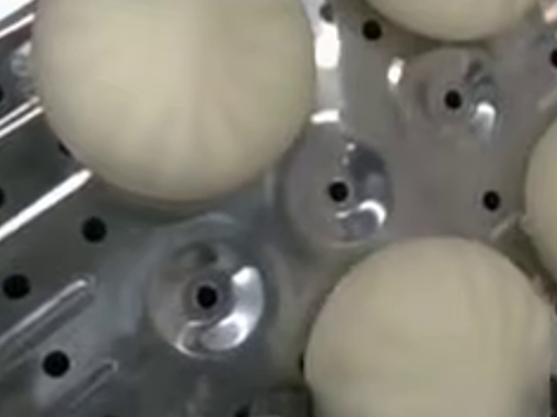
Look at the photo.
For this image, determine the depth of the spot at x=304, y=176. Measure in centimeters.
24.6

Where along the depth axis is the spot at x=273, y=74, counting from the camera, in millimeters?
191

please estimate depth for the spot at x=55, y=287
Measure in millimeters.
227

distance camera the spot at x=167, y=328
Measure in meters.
0.232

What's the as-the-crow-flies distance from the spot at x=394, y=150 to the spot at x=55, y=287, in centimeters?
11.0

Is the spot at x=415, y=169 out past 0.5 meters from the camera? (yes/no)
no

